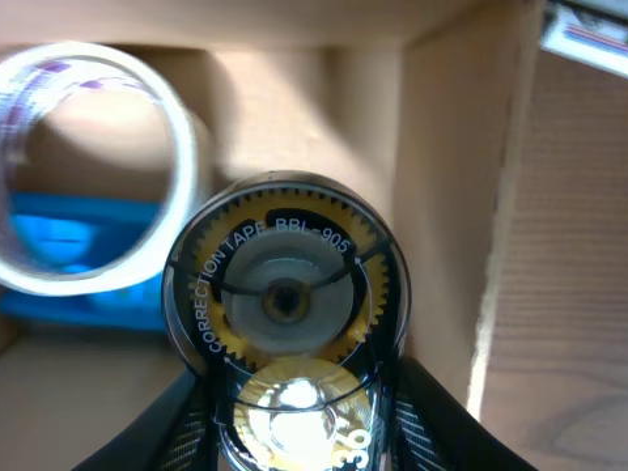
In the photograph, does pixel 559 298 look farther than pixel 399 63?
Yes

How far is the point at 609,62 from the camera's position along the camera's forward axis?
0.543 feet

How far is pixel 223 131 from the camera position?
0.598 feet

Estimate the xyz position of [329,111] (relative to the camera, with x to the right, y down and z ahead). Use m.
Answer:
(0.006, -0.053, 0.181)

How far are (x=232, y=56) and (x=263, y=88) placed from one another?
0.69 inches

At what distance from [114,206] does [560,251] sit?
0.676ft

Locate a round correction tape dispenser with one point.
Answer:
(283, 295)

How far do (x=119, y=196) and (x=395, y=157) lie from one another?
125 mm

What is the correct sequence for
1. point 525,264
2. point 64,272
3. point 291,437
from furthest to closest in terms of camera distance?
point 525,264 → point 64,272 → point 291,437

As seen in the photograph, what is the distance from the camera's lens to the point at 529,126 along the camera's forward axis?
0.19 m

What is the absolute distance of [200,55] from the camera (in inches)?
6.79

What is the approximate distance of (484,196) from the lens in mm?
110

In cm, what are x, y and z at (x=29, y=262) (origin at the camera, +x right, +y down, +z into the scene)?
(-10.9, 1.0, 15.9)

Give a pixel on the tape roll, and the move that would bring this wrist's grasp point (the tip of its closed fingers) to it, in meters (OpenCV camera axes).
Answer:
(63,165), offset (-0.109, -0.065, 0.090)

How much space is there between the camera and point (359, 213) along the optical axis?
3.24 inches

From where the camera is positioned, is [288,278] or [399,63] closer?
[288,278]

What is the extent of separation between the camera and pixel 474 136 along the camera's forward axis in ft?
0.38

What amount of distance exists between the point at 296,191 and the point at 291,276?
0.64 inches

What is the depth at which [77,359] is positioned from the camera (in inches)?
7.04
